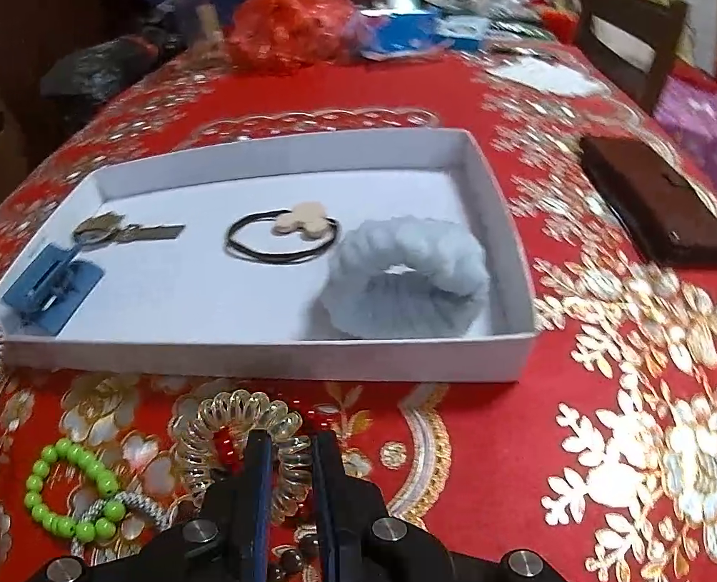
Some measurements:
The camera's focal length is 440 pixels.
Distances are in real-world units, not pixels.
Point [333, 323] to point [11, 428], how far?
about 20 centimetres
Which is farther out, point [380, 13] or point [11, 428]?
point [380, 13]
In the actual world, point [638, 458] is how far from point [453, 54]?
about 65 centimetres
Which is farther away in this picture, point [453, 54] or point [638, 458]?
point [453, 54]
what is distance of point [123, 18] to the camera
about 112 centimetres
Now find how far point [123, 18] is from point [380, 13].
about 110 centimetres
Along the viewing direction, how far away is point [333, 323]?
about 23 centimetres
